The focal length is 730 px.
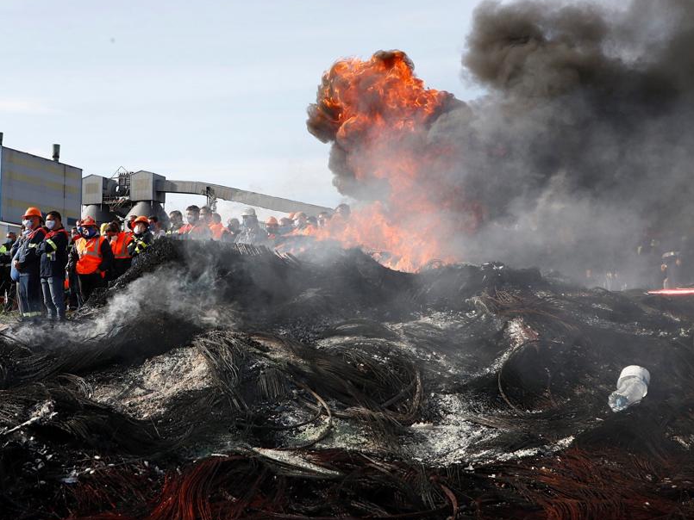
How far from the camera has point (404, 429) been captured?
588 centimetres

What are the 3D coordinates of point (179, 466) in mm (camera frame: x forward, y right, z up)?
(4894, -1136, -1402)

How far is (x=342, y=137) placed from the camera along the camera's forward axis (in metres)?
19.4

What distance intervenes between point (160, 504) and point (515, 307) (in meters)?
5.34

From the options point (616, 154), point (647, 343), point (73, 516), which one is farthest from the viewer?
point (616, 154)

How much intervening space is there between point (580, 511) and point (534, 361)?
3.31 meters

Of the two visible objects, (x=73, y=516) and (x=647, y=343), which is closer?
(x=73, y=516)

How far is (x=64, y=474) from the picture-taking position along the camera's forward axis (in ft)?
14.5

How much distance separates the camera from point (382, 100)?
61.0ft

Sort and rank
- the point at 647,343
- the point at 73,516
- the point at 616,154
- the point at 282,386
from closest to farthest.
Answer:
the point at 73,516, the point at 282,386, the point at 647,343, the point at 616,154

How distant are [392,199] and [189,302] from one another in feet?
32.3

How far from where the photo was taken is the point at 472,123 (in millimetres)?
17165

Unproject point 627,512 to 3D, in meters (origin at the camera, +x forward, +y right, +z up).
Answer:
(3.94, 1.49, -1.35)

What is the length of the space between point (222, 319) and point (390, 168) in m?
10.5

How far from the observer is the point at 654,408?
5.64m

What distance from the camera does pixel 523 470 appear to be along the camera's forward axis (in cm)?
473

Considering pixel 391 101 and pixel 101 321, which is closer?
pixel 101 321

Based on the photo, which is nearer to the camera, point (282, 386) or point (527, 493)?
point (527, 493)

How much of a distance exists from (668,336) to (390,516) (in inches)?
204

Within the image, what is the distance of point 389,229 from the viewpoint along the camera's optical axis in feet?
57.9

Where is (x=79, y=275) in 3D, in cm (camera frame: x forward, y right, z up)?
(1203, -448, -27)

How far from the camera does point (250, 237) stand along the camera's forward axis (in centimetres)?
1526

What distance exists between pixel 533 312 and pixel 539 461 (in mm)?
3372
